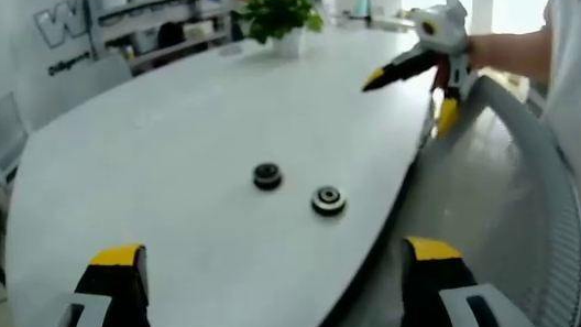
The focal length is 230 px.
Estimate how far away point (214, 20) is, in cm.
267.8
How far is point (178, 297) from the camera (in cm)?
19.3
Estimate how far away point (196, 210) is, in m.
0.299
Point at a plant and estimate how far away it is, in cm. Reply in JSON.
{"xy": [275, 12], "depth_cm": 81.3}
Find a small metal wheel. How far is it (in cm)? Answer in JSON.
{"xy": [329, 202], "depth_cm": 27.2}
